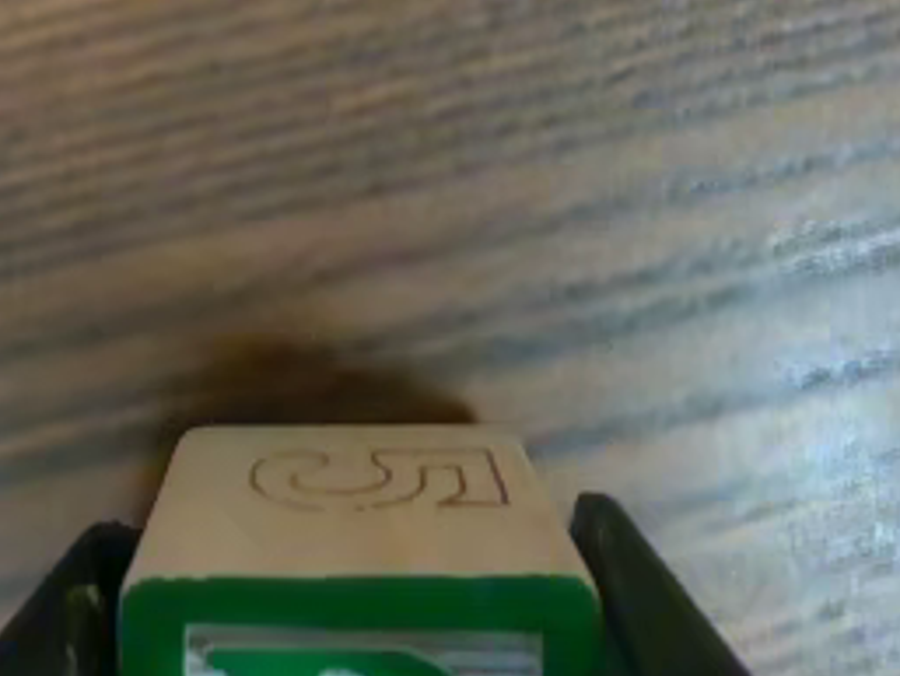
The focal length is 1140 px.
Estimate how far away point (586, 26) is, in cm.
10.2
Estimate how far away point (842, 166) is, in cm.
10.6
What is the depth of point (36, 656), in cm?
6.8
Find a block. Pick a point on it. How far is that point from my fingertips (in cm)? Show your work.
Where the fingertips would meet: pixel (318, 584), depth ~ 9.5 cm
Block: pixel (362, 635), depth ~ 7.3 cm
Forward = object depth - fingertip depth = 7.3 - 9.5 = -2.2 cm
Right of the fingertips ~ 0.3 cm
Down from the fingertips ~ -0.5 cm
Straight-line distance = sqrt(forward**2 + right**2 + down**2) = sqrt((-2.2)**2 + 0.3**2 + (-0.5)**2) = 2.3 cm
